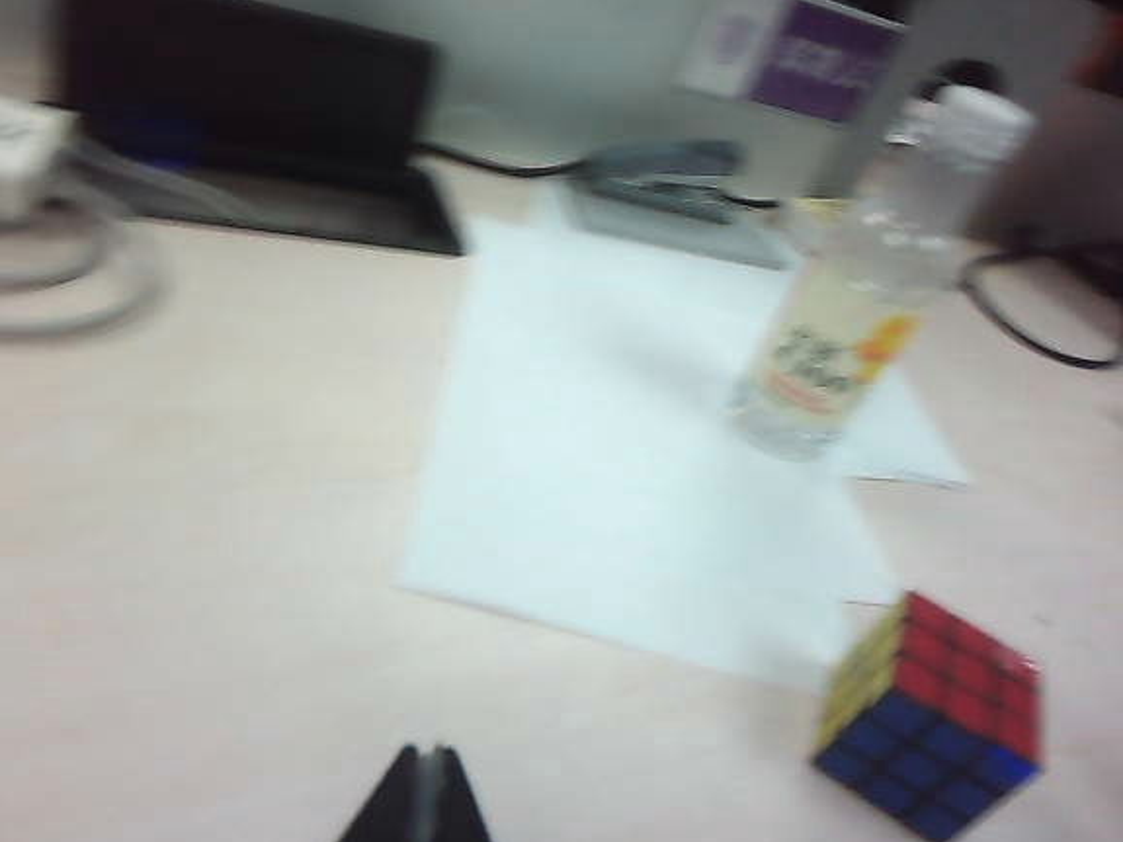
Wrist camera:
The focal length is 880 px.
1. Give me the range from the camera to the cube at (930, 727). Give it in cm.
31.6
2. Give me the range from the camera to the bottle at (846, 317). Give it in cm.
45.1
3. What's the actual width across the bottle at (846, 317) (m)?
0.057
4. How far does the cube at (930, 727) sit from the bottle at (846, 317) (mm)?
209
